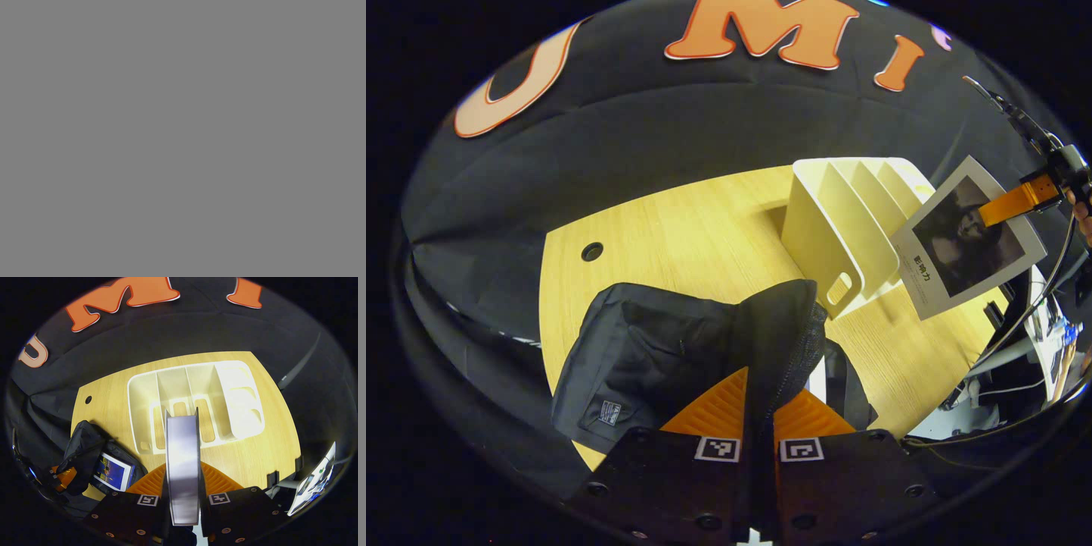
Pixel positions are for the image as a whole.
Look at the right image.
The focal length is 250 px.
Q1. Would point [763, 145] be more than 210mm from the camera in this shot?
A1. yes

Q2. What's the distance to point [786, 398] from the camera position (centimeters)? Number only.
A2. 9.9

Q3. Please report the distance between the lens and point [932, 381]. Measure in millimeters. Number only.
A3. 297

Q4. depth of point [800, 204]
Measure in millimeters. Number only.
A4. 365

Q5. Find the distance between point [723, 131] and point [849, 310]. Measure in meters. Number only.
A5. 0.500

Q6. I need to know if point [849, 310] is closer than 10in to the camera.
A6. no

